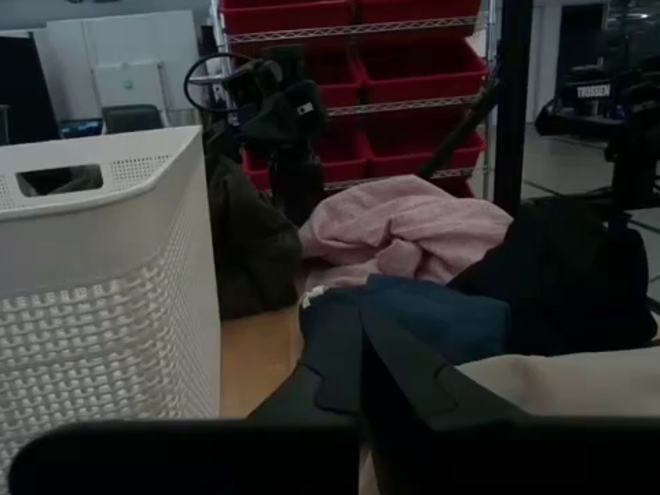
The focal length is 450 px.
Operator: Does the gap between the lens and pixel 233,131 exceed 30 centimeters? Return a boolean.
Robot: true
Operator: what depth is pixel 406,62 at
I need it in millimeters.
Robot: 2163 millimeters
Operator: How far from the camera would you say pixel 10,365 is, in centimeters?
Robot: 14.5 centimeters
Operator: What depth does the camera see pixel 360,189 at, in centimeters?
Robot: 61.6 centimeters
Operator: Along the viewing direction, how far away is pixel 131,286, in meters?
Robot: 0.148 meters
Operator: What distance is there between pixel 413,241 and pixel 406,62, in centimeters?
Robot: 190.9 centimeters
